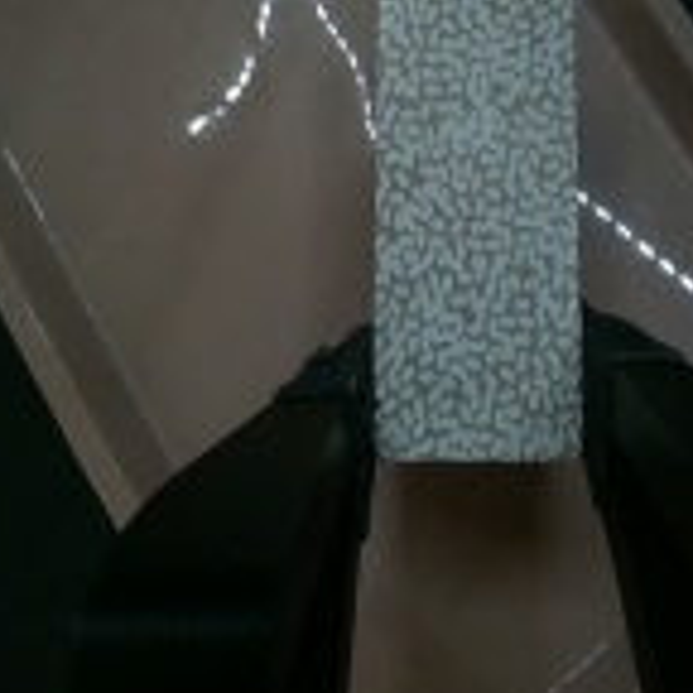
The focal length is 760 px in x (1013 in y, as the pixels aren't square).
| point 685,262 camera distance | 16.3 centimeters. |
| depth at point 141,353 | 17.7 centimeters. |
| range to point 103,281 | 17.9 centimeters. |
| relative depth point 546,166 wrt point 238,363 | -5.3 centimeters. |
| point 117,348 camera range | 17.8 centimeters. |
